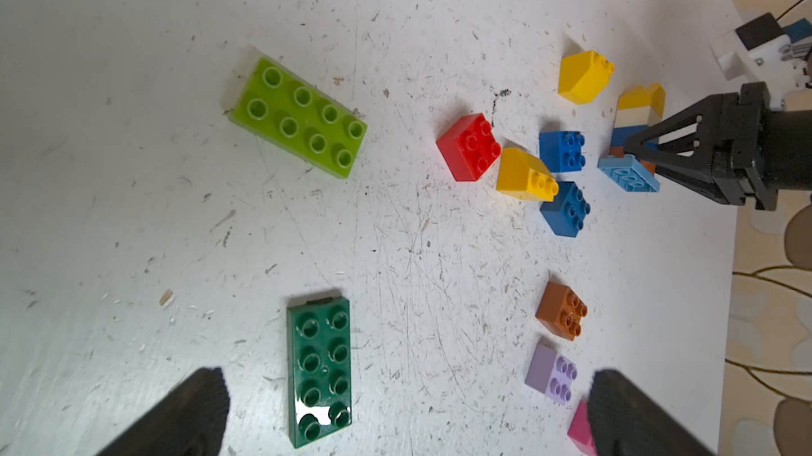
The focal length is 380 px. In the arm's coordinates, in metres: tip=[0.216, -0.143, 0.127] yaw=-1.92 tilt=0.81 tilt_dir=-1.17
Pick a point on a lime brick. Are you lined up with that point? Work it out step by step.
Lime brick: at (299, 116)
Going straight down, the gripper lands at: (265, 296)
Offset right in the picture ≈ 0.011 m
Offset up in the picture ≈ 0.084 m
Picture right, in the arm's axes = (cos(yaw), sin(yaw)) = (cos(-1.92), sin(-1.92)) = (-0.342, -0.940)
Picture up, in the arm's axes = (-sin(yaw), cos(yaw)) = (0.940, -0.342)
Move = offset right · picture right + offset up · picture up = 0.011 · (-0.342, -0.940) + 0.084 · (0.940, -0.342) = (0.075, -0.039) m
Target = tip + move = (0.216, -0.143) + (0.075, -0.039) = (0.291, -0.182) m
Length of the move = √(0.075² + (-0.039)²) = 0.085 m
Lined up (within 0.02 m)? 0.085 ≥ 0.02, so no
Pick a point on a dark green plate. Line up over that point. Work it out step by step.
Dark green plate: at (320, 371)
Going straight down, the gripper lands at: (265, 296)
Offset right in the picture ≈ 0.025 m
Offset up in the picture ≈ -0.037 m
Picture right, in the arm's axes = (cos(yaw), sin(yaw)) = (cos(-1.92), sin(-1.92)) = (-0.342, -0.940)
Picture up, in the arm's axes = (-sin(yaw), cos(yaw)) = (0.940, -0.342)
Move = offset right · picture right + offset up · picture up = 0.025 · (-0.342, -0.940) + (-0.037) · (0.940, -0.342) = (-0.043, -0.011) m
Target = tip + move = (0.216, -0.143) + (-0.043, -0.011) = (0.173, -0.154) m
Length of the move = √((-0.043)² + (-0.011)²) = 0.044 m
Lined up before the move (within 0.02 m)? 0.044 ≥ 0.02, so no
